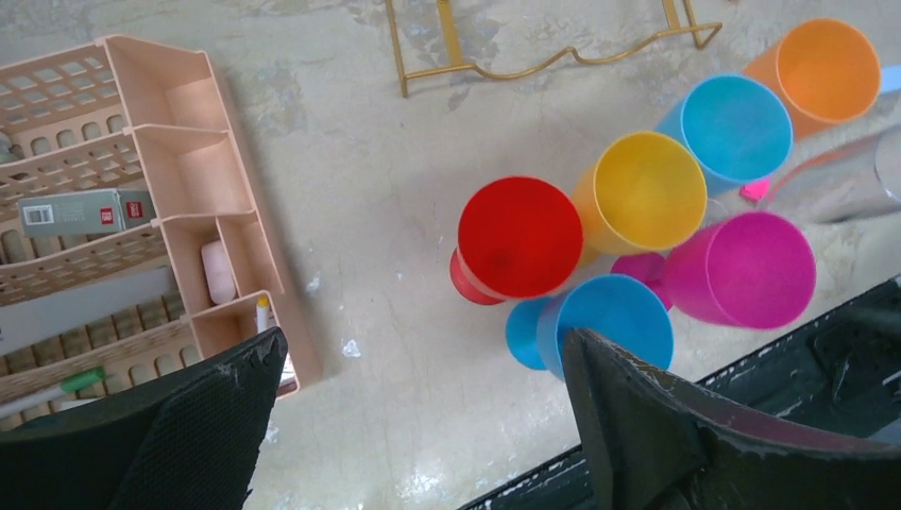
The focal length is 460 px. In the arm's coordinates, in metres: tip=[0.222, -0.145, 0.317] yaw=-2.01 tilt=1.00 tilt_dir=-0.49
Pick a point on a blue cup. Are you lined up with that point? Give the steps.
Blue cup: pixel (730, 121)
Where the gripper would land if lowered straight down: (425, 336)
Gap right in the picture ≈ 0.240 m
Gap up in the picture ≈ 0.169 m
Picture right, in the arm's axes = (cos(yaw), sin(yaw)) = (cos(-2.01), sin(-2.01)) = (-0.425, -0.905)
Picture up, in the arm's axes = (-sin(yaw), cos(yaw)) = (0.905, -0.425)
Move = gap right * picture right + gap up * picture up = 0.240 * (-0.425, -0.905) + 0.169 * (0.905, -0.425) = (0.051, -0.289) m
New position = tip + move = (0.222, -0.145) + (0.051, -0.289) = (0.273, -0.434) m
Length of the move = sqrt(0.051^2 + (-0.289)^2) = 0.293 m
Lined up (within 0.02 m)? 0.293 >= 0.02, so no
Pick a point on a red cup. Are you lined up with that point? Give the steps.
Red cup: pixel (514, 259)
Where the gripper would land if lowered straight down: (425, 336)
Gap right in the picture ≈ 0.076 m
Gap up in the picture ≈ 0.064 m
Picture right, in the arm's axes = (cos(yaw), sin(yaw)) = (cos(-2.01), sin(-2.01)) = (-0.425, -0.905)
Picture up, in the arm's axes = (-sin(yaw), cos(yaw)) = (0.905, -0.425)
Move = gap right * picture right + gap up * picture up = 0.076 * (-0.425, -0.905) + 0.064 * (0.905, -0.425) = (0.026, -0.096) m
New position = tip + move = (0.222, -0.145) + (0.026, -0.096) = (0.248, -0.241) m
Length of the move = sqrt(0.026^2 + (-0.096)^2) = 0.099 m
Lined up (within 0.02 m)? 0.099 >= 0.02, so no
